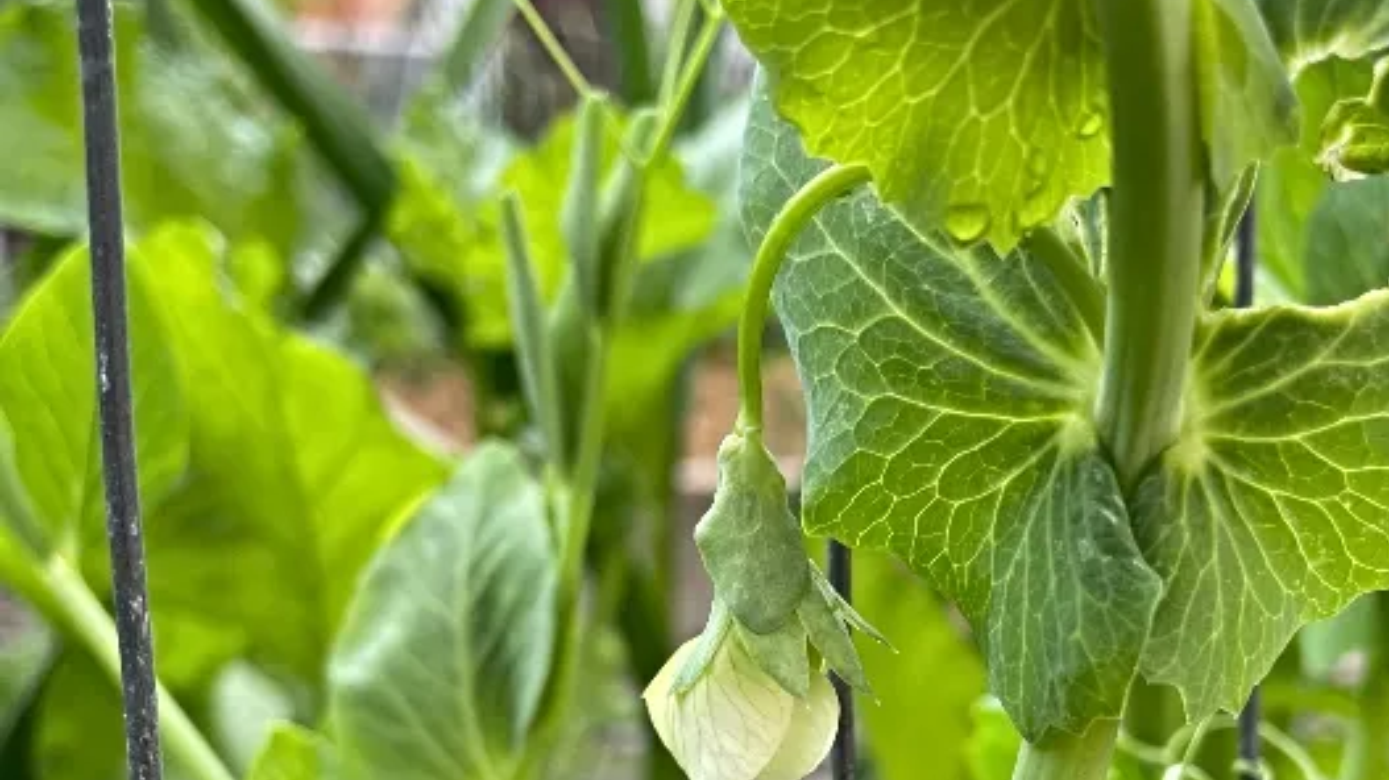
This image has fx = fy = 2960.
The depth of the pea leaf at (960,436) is 8.3 inches.
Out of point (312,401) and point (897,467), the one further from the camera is point (312,401).
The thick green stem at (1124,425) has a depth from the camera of 7.8 inches.
